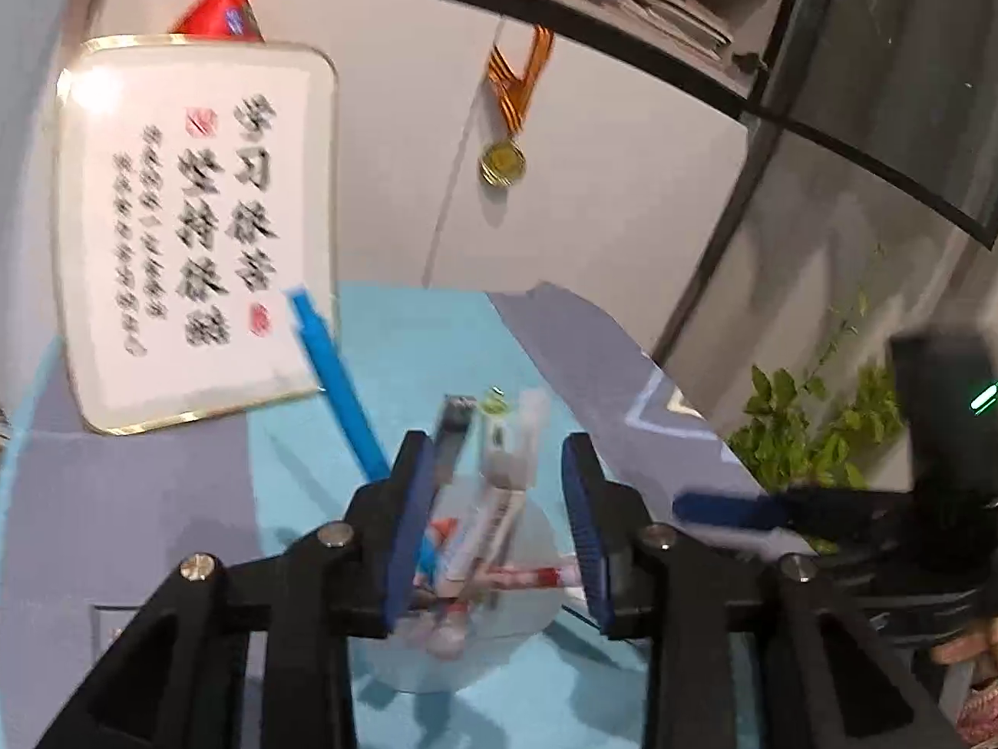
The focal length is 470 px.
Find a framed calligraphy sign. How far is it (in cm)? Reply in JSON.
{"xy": [194, 226], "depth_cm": 23.6}
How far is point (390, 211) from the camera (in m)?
0.62
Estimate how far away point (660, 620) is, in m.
0.06
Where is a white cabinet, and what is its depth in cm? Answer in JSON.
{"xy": [616, 172], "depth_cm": 70.9}
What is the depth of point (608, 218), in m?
0.76
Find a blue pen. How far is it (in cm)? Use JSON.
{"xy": [332, 364], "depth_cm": 13.2}
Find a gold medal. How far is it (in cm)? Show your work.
Position in the image: (501, 160)
Endpoints: (479, 175), (523, 154)
Span in the image = sqrt((523 - 479)**2 + (175 - 154)**2) = 49 px
True span ~ 6.7 cm
Depth = focal length * true span / span in the image = 470 * 6.7 / 49 = 64.3 cm
